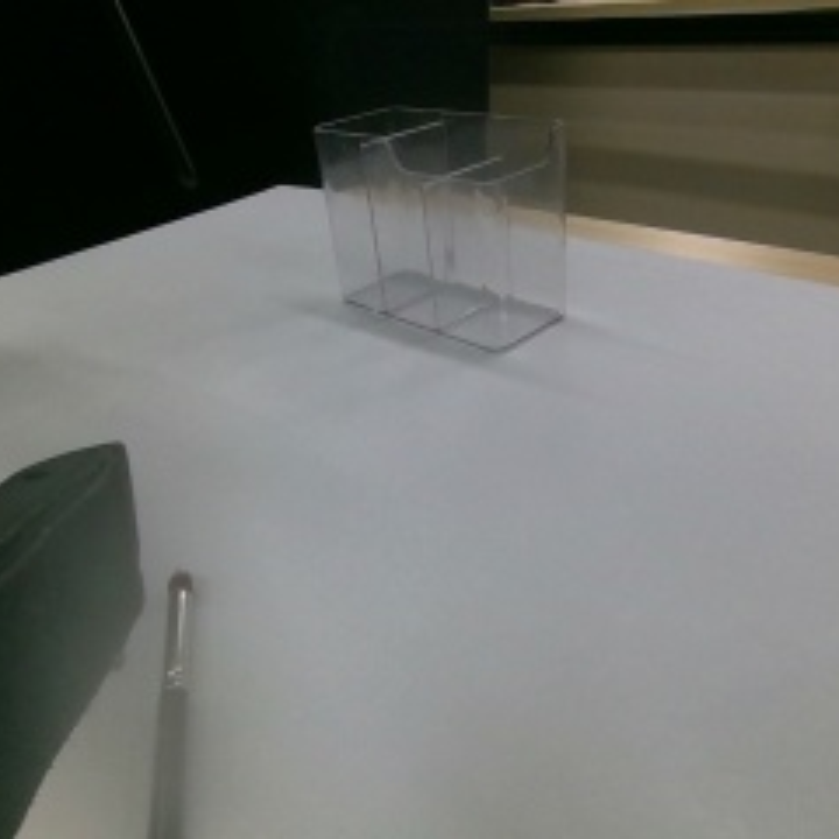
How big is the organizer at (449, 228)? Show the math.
Physical size ≈ 12.6 cm
Edge pixels: (440, 110), (440, 337)
Apparent size = 337 - 110 = 227 px
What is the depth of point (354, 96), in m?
1.196
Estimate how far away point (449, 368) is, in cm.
36.8
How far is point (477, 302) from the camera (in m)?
0.369
